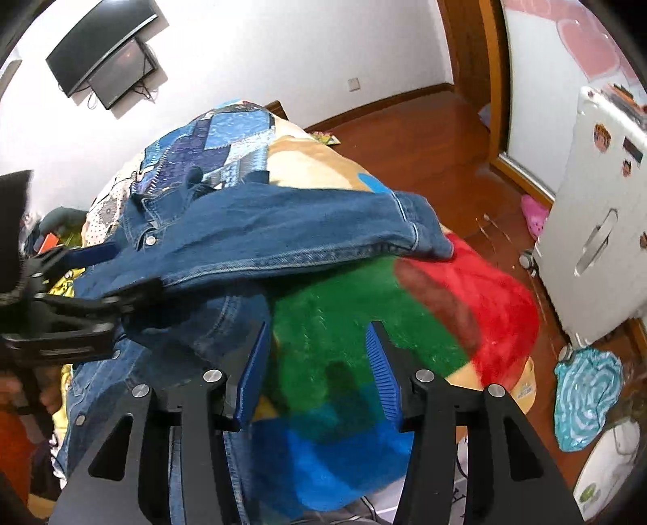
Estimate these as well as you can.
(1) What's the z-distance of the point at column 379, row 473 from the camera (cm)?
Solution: The depth is 11.2 centimeters.
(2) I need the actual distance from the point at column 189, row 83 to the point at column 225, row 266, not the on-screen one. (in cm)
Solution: About 149.7 centimeters.
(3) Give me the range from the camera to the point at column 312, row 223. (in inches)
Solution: It's about 8.6 inches away.
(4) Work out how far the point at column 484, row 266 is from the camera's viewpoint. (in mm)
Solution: Its depth is about 194 millimeters.
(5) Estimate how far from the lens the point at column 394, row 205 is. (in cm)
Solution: Its depth is about 23.4 centimeters.
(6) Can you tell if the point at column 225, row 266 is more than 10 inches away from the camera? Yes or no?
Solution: No.
